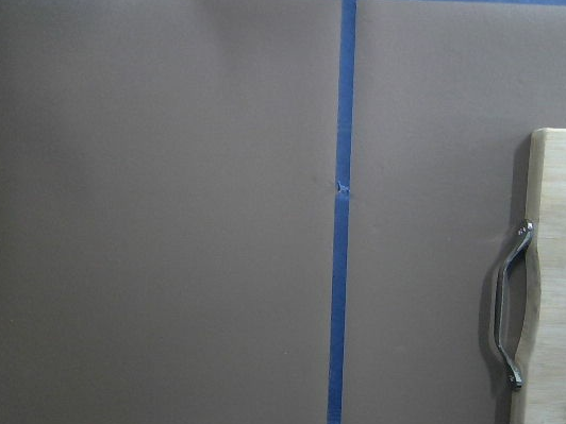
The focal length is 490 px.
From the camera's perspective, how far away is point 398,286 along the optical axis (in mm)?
343

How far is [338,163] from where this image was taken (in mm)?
338

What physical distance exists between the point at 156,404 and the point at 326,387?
119 mm

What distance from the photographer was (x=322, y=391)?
0.346m

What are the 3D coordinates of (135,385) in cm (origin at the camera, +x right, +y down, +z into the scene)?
(-10.3, 12.1, 34.3)

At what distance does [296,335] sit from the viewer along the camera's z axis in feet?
1.126

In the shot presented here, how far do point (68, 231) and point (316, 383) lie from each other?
201 mm

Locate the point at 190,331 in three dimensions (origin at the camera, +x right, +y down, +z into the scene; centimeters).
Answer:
(-6.4, 8.3, 34.2)

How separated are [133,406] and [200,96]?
22.0 centimetres

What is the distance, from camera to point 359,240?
13.41 inches

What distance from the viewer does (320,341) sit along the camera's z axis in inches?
13.54

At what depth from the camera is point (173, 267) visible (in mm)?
339

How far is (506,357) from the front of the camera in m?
0.339

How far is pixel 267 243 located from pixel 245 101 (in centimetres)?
9.8

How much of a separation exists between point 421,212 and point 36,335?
10.97 inches

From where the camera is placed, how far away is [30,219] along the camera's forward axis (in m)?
0.335

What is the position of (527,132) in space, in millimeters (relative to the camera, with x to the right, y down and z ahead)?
(167, -54, 339)

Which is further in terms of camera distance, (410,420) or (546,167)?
(410,420)

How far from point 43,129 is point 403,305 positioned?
0.273 meters

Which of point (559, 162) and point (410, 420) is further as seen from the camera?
point (410, 420)
